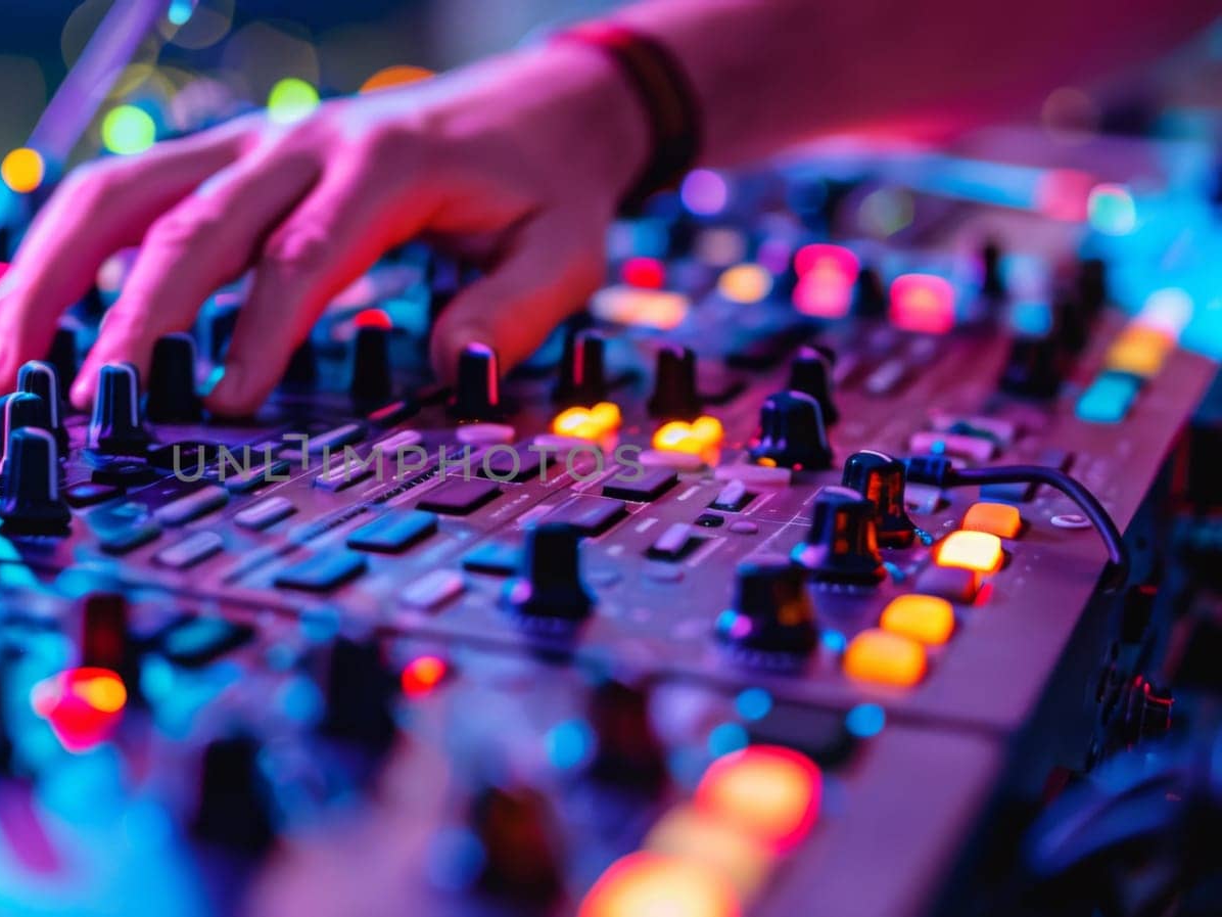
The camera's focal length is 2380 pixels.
| width across the leather bracelet @ [654, 100] | 14 millimeters |
| deeper object, the small knob cap @ [33, 486] vs the leather bracelet @ [654, 100] | the leather bracelet |
| lens-to-illuminated button @ [763, 793] distance | 294 millimeters |
| the illuminated button @ [763, 793] real width | 15 millimeters |
